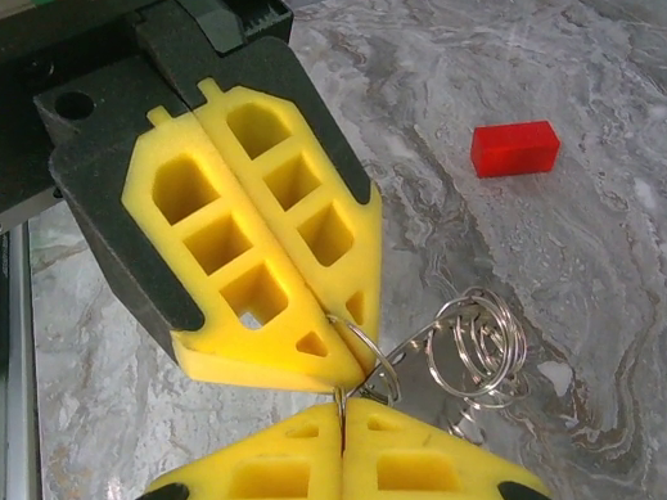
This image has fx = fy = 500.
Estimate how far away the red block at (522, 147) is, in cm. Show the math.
Actual span ≈ 6.7 cm
Edges: (470, 153), (560, 144)
Span in the image = √((560 − 470)² + (153 − 144)²) = 90 px
Depth = focal length × actual span ÷ span in the image = 500 × 6.7 ÷ 90 = 37.2 cm
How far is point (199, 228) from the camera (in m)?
0.090
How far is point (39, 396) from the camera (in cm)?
31.0
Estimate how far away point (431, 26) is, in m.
0.570
